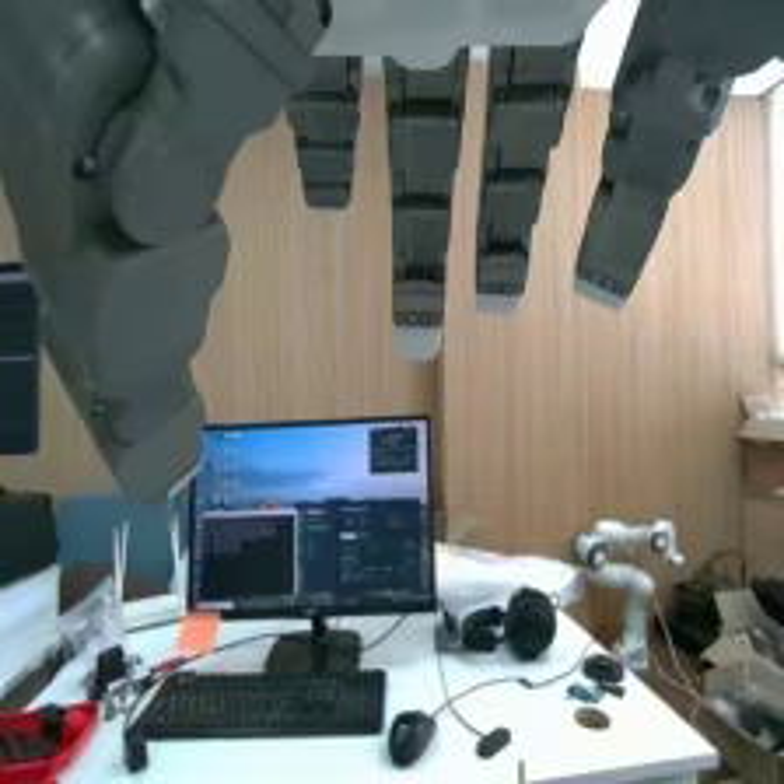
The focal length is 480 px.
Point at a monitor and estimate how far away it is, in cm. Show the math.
Pixel: (299, 519)
Edge pixels: (194, 524), (432, 515)
Apparent span = √((432 − 194)² + (524 − 515)²) = 238 px
True span ≈ 52.8 cm
Distance from the camera = focal length × true span / apparent span = 480 × 52.8 / 238 = 106.5 cm
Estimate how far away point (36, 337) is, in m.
1.049
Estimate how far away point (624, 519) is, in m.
2.884
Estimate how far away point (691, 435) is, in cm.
298.8
